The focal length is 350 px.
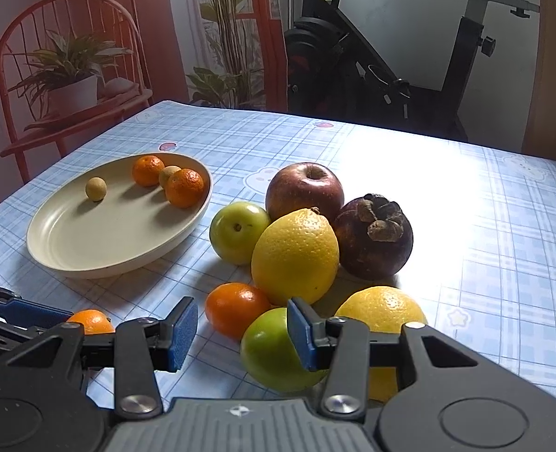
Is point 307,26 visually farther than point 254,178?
Yes

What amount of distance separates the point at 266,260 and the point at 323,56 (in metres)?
1.075

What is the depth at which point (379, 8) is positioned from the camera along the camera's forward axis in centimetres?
111.7

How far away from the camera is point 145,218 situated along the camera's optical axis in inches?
12.60

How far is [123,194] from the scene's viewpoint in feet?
1.174

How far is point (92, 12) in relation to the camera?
67.5 centimetres

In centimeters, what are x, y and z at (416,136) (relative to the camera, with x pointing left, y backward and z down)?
(-19.0, -43.7, -11.9)

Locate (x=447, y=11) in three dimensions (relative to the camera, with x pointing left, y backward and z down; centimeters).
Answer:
(-61.1, -93.8, -72.7)

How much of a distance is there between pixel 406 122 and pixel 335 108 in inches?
13.03

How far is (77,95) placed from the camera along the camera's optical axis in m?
0.759

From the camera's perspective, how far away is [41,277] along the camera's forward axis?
267mm

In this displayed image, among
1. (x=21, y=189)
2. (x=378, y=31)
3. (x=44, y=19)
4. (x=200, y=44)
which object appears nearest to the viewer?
(x=21, y=189)

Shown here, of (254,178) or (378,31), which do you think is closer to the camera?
(254,178)

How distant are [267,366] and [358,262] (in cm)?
9.5

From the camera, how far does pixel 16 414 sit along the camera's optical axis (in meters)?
0.042

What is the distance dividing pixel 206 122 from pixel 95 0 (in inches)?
21.86

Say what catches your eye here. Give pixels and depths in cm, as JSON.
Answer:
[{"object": "exercise bike", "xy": [358, 44], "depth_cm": 99.0}, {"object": "green fruit", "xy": [269, 353], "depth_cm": 16.6}, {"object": "yellow citrus", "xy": [382, 311], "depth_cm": 16.4}, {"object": "potted plant", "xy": [71, 79], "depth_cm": 72.7}]

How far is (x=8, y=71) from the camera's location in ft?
1.969
